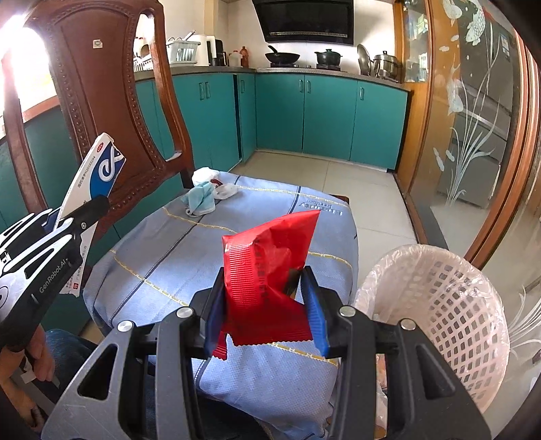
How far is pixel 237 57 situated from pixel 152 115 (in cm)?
152.4

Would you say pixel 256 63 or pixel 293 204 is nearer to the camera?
pixel 293 204

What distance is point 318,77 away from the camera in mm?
1323

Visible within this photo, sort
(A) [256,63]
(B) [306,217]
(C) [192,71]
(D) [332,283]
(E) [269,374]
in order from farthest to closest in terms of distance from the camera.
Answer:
(A) [256,63] > (C) [192,71] > (D) [332,283] > (E) [269,374] > (B) [306,217]

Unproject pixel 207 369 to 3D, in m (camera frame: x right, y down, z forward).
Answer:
(-0.069, 0.165, 0.180)

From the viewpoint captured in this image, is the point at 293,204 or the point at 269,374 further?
the point at 293,204

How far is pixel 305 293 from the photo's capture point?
10.1 cm

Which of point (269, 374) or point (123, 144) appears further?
point (123, 144)

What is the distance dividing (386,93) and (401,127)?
296 millimetres

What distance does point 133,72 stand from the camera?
275 mm

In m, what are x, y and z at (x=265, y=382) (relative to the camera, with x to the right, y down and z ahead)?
(-0.005, 0.171, 0.170)

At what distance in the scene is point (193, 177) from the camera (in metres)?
0.441

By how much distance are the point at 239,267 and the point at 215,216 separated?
333 millimetres

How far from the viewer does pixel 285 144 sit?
5.789 ft

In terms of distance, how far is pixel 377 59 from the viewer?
4.234 ft

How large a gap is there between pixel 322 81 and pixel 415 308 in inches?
64.15

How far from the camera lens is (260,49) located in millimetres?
1661

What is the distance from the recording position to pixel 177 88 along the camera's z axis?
0.775m

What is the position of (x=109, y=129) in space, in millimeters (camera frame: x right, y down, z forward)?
(-290, -164, 267)

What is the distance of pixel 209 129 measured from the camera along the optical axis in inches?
44.01

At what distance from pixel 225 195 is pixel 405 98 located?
162.7 centimetres

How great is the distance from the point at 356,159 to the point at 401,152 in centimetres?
41.5

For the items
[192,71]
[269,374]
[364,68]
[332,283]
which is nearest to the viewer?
[269,374]
